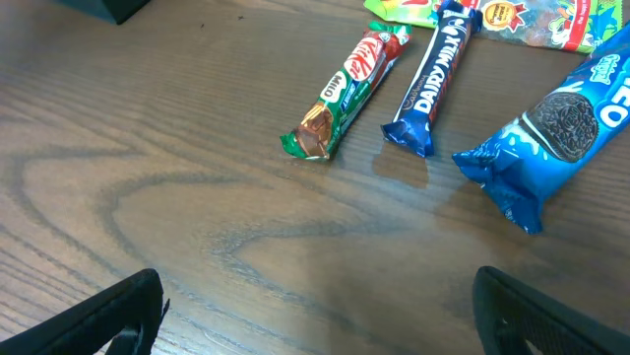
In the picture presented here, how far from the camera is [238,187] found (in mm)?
215

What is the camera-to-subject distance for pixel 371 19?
0.936 ft

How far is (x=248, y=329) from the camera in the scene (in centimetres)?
17.2

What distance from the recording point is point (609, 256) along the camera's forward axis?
0.560 ft

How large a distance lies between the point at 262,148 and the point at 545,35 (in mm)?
229

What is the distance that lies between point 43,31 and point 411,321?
0.434 metres

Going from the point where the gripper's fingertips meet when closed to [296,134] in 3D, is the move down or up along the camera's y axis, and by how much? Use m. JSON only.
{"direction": "up", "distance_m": 0.061}

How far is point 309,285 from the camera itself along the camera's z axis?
0.591ft

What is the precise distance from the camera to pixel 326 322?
6.69 inches

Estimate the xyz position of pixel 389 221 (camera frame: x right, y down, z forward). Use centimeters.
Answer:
(4.7, 2.7, 19.3)

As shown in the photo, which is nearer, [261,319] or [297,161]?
[261,319]

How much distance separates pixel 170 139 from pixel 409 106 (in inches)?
6.89

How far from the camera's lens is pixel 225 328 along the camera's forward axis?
17.3cm

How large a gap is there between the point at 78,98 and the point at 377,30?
0.260m

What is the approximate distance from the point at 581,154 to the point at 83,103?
36.0 cm

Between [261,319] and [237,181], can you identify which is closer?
[261,319]

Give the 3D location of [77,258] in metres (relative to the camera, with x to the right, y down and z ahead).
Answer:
(-0.150, 0.053, 0.202)

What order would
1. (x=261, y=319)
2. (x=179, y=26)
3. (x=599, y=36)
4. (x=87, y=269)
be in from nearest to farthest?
(x=261, y=319)
(x=87, y=269)
(x=599, y=36)
(x=179, y=26)

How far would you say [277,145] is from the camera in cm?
22.9

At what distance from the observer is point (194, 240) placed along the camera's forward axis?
0.657 feet

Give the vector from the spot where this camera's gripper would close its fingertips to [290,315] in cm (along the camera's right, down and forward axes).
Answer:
(-1.1, 4.1, 7.9)

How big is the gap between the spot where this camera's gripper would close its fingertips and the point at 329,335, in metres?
0.087

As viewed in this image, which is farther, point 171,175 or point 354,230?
point 171,175

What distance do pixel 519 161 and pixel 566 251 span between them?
5.9cm

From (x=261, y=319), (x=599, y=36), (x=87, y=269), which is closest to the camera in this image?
(x=261, y=319)

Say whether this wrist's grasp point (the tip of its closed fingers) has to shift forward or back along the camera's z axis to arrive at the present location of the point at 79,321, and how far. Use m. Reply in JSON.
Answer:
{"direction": "back", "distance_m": 0.029}

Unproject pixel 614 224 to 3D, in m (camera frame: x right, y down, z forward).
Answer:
(0.171, 0.027, 0.179)
